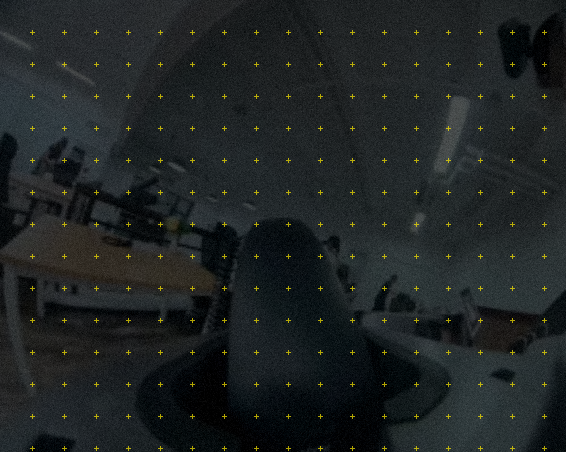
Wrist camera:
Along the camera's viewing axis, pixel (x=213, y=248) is 171 cm out.
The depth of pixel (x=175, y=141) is 456 cm.
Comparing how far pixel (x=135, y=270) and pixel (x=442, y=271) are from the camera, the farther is pixel (x=442, y=271).
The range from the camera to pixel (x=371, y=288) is 450 cm.
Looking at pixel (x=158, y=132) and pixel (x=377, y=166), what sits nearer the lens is pixel (x=377, y=166).
